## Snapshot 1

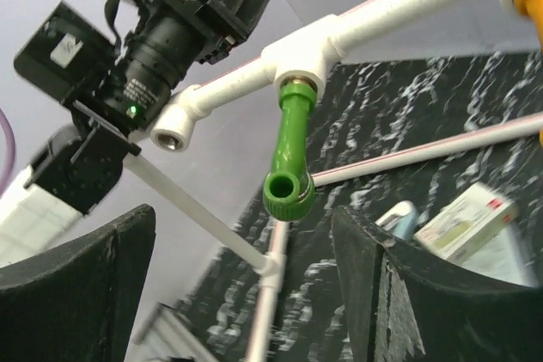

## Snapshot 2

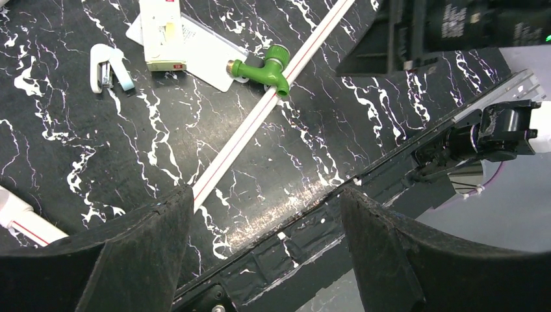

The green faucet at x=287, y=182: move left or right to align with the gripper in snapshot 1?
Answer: Left
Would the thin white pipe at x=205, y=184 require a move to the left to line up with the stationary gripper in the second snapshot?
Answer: No
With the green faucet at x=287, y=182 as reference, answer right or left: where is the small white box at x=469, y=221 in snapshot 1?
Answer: Right
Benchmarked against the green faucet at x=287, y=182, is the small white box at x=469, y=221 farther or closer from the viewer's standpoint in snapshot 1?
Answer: Farther
